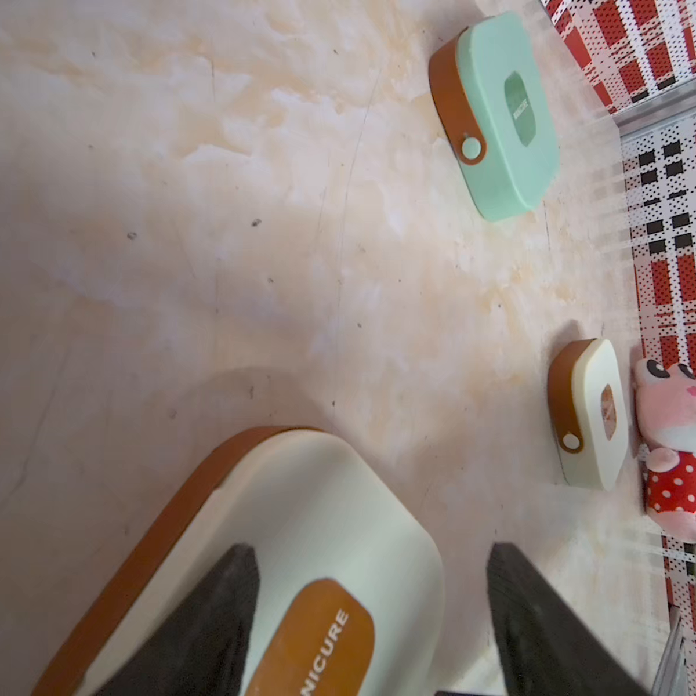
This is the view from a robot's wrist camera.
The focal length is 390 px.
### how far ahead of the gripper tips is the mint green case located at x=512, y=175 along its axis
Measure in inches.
approximately 7.4 inches

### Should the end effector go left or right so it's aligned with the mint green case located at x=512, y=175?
right

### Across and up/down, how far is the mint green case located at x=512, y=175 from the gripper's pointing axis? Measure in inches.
3.3 inches right, then 2.6 inches up

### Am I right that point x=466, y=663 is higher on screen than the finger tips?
no

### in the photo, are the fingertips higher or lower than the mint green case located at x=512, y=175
lower

